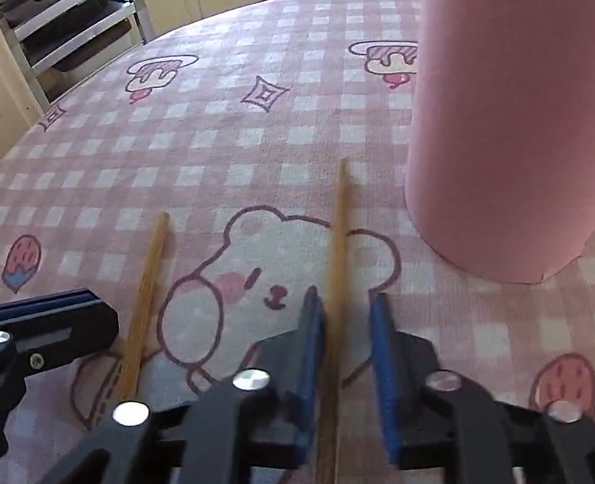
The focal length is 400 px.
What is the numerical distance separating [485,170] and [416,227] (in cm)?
5.1

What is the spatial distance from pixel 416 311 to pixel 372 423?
40 mm

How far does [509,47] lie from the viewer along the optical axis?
6.3 centimetres

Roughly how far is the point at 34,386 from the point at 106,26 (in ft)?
2.561

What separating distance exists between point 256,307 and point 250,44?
178mm

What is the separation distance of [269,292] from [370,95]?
11.4cm

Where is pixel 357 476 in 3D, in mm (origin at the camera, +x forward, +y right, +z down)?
(100, 15, 68)

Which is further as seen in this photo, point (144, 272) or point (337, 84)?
point (337, 84)

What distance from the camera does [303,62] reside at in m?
0.212

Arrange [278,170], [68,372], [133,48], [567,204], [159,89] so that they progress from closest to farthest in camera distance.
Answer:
1. [567,204]
2. [68,372]
3. [278,170]
4. [159,89]
5. [133,48]

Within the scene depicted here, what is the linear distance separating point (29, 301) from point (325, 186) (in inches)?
4.81

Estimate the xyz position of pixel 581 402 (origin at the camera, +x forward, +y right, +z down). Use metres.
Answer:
(0.097, 0.089, 0.055)

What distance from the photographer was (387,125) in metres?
0.174

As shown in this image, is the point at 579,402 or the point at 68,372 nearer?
the point at 579,402

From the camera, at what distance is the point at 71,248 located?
6.24 inches

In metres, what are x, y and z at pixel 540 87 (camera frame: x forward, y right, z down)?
(0.065, 0.049, -0.031)

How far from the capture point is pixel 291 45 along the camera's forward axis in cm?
22.5

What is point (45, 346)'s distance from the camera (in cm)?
10.0

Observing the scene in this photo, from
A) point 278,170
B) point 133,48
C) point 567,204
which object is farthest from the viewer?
point 133,48

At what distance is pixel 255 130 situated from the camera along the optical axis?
0.601ft

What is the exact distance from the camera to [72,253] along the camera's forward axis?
157mm

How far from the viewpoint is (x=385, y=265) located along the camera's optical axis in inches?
5.35

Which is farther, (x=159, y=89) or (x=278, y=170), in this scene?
(x=159, y=89)
